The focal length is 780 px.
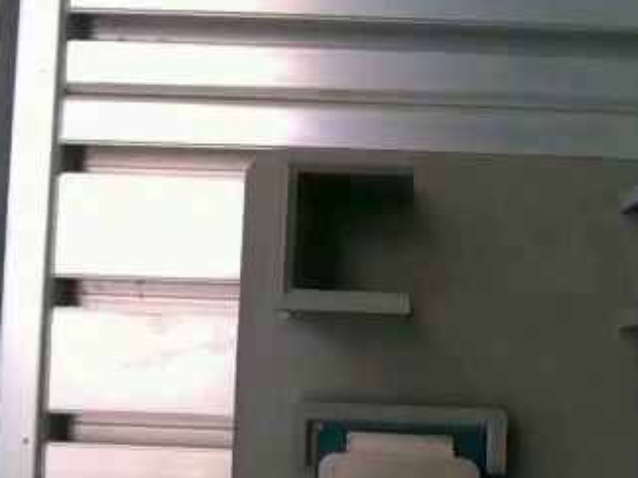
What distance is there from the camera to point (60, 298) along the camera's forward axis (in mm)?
240

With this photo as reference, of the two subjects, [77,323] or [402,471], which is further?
[77,323]

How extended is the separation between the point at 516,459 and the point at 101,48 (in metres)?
0.173

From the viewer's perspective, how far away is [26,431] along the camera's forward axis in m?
0.232

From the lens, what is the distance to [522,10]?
23.6 centimetres

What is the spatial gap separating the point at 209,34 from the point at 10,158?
2.77 inches

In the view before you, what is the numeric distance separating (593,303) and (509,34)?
0.085m

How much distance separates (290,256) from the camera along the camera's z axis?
18.6 centimetres

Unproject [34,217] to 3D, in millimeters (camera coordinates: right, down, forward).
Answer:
(-84, -6, 240)

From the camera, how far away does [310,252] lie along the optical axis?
0.207 meters

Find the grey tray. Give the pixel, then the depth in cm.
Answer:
(619, 473), 21.1 cm

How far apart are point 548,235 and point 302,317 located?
0.074m

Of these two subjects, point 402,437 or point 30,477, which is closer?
point 402,437

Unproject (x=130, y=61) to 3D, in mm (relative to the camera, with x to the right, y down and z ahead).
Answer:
(-56, -53, 245)

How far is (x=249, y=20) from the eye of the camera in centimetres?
24.3

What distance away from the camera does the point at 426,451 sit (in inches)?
8.02

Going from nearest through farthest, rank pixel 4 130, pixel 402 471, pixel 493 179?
pixel 402 471 → pixel 493 179 → pixel 4 130

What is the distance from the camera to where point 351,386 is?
0.720ft
